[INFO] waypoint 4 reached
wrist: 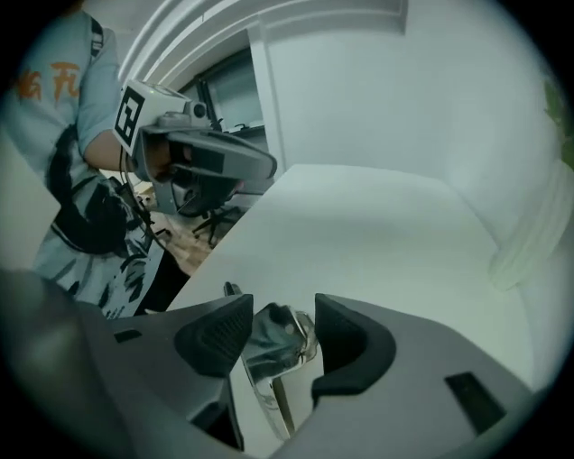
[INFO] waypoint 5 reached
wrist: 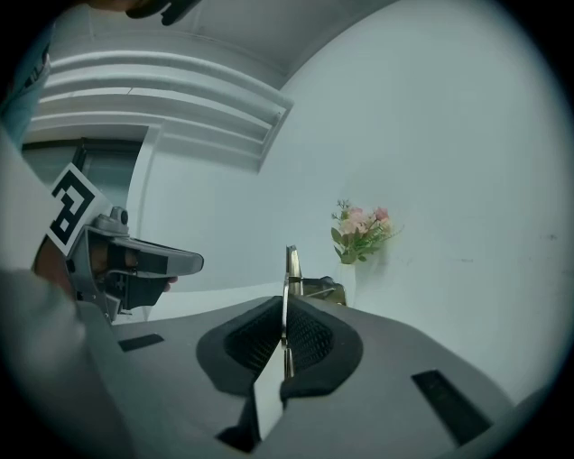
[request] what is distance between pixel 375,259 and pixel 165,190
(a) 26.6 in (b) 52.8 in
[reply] (b) 52.8 in
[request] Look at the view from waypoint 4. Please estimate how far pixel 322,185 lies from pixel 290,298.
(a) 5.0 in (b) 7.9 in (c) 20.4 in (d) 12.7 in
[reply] (d) 12.7 in
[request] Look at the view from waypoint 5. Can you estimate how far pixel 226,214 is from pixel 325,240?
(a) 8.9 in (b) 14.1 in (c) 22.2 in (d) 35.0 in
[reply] (d) 35.0 in
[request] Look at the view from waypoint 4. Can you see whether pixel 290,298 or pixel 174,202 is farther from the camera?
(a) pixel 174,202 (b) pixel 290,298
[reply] (b) pixel 290,298
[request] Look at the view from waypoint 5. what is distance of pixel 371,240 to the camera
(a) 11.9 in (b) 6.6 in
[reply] (a) 11.9 in
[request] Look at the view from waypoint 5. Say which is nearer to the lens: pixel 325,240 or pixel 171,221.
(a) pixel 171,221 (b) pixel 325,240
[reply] (b) pixel 325,240
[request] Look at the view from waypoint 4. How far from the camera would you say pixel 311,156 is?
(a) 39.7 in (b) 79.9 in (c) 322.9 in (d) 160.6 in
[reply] (a) 39.7 in
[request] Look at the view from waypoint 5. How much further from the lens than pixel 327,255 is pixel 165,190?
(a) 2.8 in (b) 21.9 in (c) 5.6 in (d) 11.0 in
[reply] (d) 11.0 in
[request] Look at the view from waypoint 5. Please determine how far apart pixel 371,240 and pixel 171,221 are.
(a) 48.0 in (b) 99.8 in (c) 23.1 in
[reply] (a) 48.0 in
